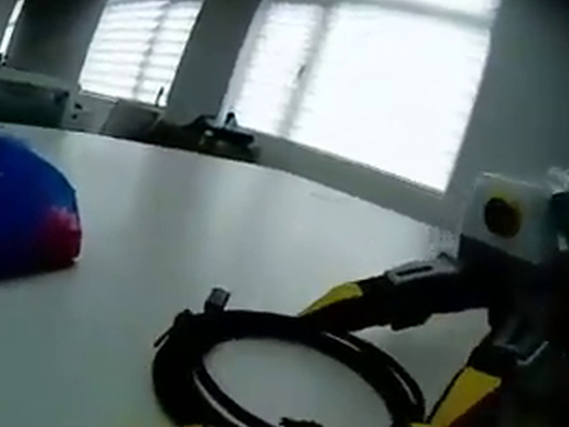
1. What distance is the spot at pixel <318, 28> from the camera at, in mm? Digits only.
2553
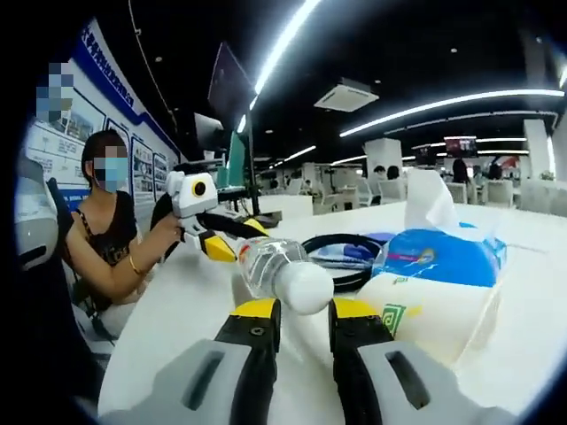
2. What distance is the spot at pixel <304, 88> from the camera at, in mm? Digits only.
2865
